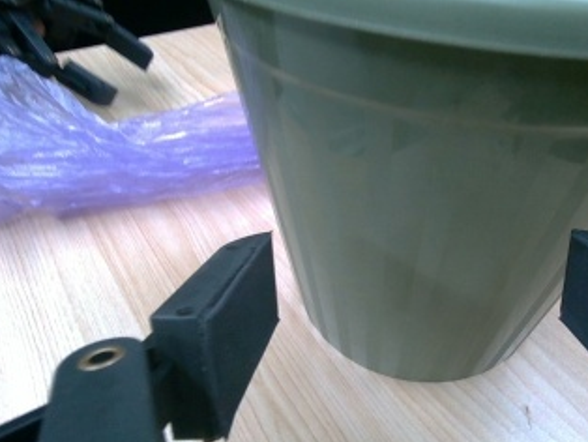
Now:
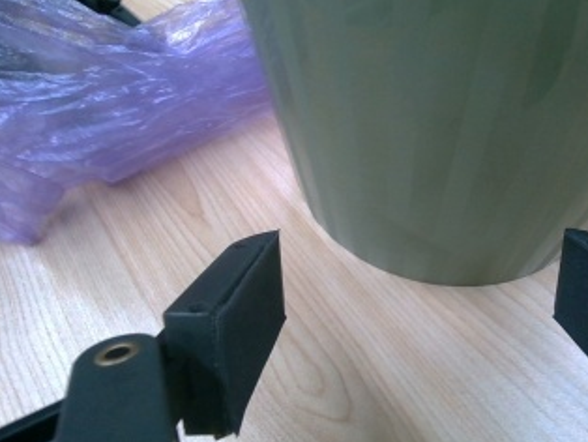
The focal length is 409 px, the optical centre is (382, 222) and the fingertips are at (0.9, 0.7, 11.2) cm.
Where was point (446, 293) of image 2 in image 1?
[413, 387]
